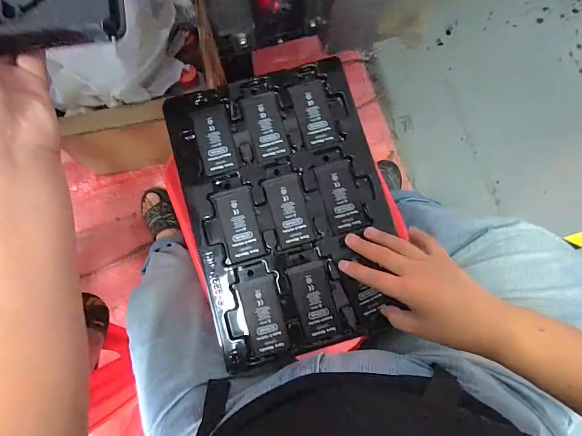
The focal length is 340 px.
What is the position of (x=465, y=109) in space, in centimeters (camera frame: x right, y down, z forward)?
(51.2, -31.9, 100.4)

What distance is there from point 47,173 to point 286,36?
300 mm

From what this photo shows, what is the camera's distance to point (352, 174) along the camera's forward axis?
1.336ft

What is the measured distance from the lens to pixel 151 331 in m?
0.467

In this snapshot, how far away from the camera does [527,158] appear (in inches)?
38.78

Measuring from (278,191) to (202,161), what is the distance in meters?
0.098

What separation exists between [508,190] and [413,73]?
443 millimetres

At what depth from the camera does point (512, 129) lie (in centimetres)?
99.3

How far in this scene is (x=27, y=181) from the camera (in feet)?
0.626

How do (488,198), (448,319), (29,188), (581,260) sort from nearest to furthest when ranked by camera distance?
1. (29,188)
2. (448,319)
3. (581,260)
4. (488,198)

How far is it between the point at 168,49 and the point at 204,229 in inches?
19.04

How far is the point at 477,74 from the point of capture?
1032 mm

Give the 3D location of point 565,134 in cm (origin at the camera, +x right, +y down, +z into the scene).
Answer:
(80.4, -24.5, 99.8)

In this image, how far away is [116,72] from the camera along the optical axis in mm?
644

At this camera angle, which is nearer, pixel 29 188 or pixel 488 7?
pixel 29 188

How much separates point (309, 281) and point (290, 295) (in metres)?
0.027

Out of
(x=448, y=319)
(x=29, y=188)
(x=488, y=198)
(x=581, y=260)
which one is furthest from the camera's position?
(x=488, y=198)

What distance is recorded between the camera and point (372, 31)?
103.4 centimetres

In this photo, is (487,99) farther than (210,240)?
Yes

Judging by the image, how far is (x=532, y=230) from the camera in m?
0.480

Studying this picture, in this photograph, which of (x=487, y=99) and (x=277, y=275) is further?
(x=487, y=99)

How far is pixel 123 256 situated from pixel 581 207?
4.311 ft

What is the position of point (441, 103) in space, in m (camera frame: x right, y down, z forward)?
(0.448, -0.341, 1.012)
